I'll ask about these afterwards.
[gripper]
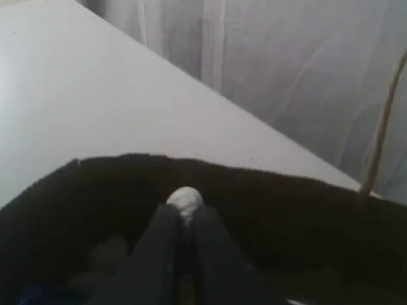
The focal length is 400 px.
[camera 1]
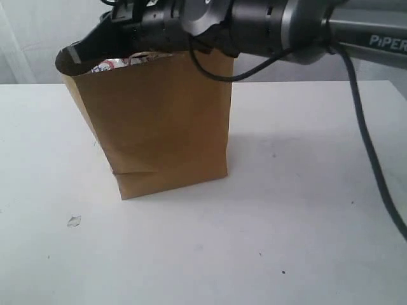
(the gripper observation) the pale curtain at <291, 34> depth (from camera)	61.7 cm.
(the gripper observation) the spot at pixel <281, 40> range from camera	63.6 cm.
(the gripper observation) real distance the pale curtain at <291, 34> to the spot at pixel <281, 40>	2.2 cm.
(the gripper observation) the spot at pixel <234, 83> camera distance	78.0 cm.
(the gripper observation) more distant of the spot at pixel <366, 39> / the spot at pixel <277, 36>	The spot at pixel <277, 36>.
